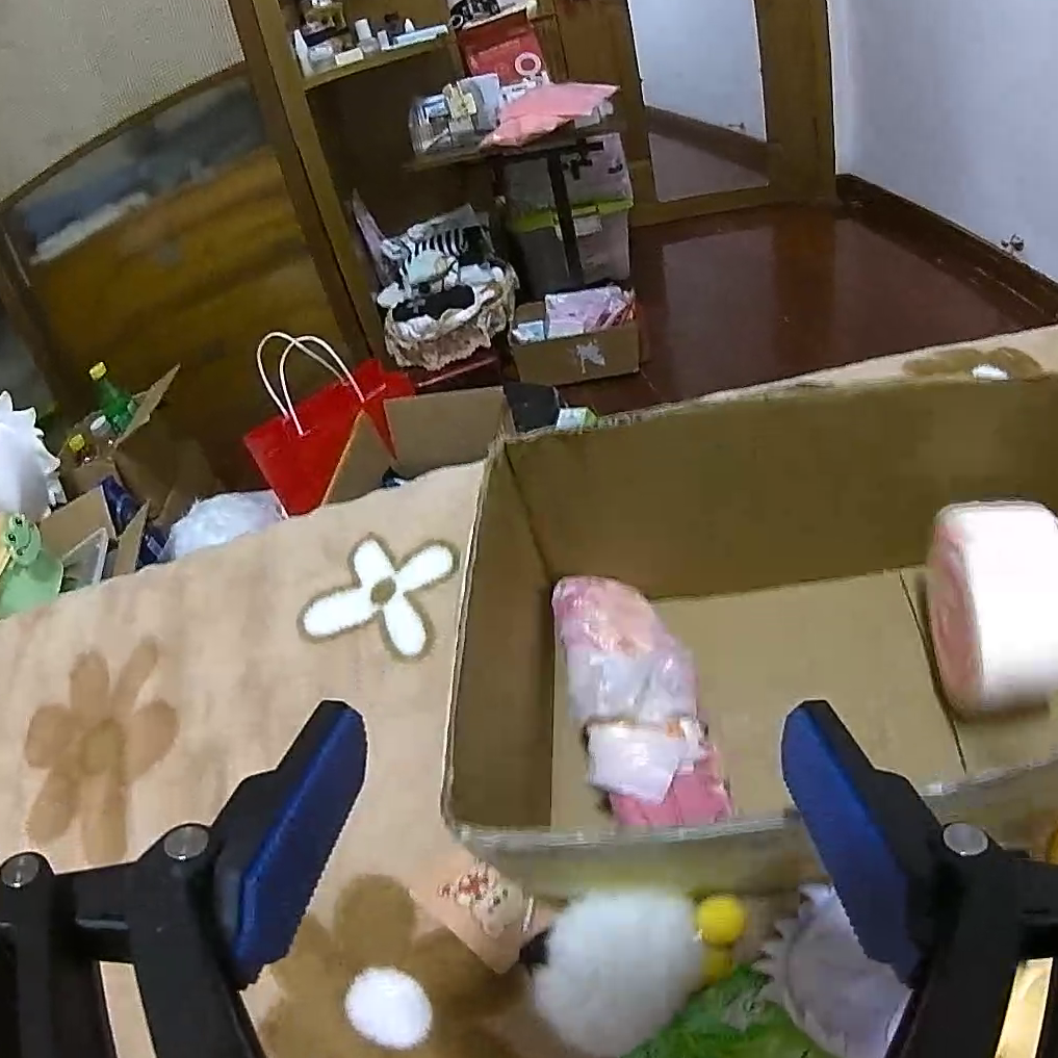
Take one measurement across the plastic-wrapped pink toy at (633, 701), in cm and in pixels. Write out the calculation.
Actual size ~ 4.6 cm
Opposite edges: (573, 718), (696, 684)
Apparent size = sqrt((696 - 573)**2 + (718 - 684)**2) = 128 px
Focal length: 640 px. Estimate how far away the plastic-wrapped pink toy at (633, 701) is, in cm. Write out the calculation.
Distance = focal length * actual size / apparent size = 640 * 4.6 / 128 = 23.0 cm
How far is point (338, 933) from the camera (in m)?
0.213
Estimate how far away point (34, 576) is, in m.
0.565
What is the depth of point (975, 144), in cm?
119.0
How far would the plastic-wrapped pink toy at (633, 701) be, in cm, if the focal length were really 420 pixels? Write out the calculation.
Distance = focal length * actual size / apparent size = 420 * 4.6 / 128 = 15.1 cm
